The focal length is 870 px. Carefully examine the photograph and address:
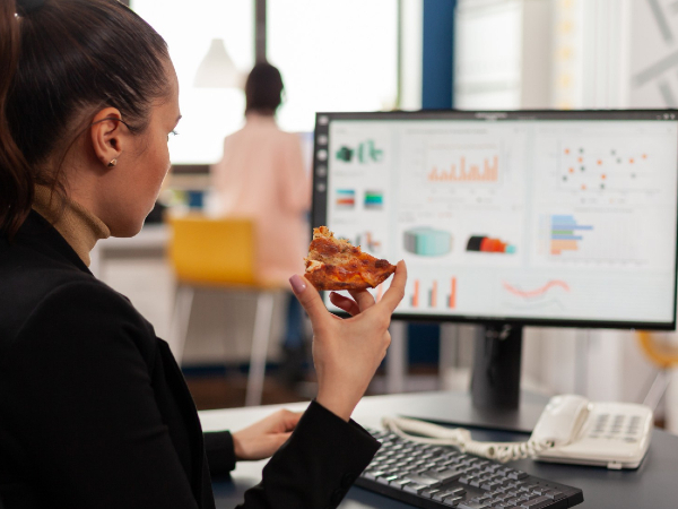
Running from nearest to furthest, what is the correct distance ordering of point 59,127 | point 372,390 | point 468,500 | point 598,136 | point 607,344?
point 59,127 < point 468,500 < point 598,136 < point 607,344 < point 372,390

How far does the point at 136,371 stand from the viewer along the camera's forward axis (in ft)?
2.17

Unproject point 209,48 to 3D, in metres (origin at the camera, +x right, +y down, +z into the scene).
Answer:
(-0.69, -1.09, 4.60)

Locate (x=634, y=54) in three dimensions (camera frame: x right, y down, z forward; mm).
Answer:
(1235, -834, 3663)

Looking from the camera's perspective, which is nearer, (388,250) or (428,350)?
(388,250)

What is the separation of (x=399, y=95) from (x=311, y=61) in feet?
1.89

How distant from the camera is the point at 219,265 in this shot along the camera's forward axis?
3639mm

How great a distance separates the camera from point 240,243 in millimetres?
3594

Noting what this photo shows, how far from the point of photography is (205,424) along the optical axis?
4.01 feet

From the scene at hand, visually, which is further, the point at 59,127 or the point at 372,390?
the point at 372,390

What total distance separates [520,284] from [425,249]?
15 cm

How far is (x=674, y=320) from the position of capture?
4.01ft

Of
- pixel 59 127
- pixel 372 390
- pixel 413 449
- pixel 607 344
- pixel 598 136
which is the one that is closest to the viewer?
pixel 59 127

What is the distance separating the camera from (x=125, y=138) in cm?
77

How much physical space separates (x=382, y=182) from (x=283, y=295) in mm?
3283

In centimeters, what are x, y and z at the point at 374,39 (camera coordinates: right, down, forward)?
(21, -126, 510)

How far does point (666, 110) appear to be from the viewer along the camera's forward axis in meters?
1.22

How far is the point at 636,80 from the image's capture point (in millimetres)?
3677

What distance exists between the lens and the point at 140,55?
768 millimetres

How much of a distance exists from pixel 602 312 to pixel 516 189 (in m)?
0.21

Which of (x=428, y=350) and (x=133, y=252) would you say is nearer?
(x=133, y=252)

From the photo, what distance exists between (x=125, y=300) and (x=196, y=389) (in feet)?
12.2

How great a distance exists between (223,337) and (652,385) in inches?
86.6
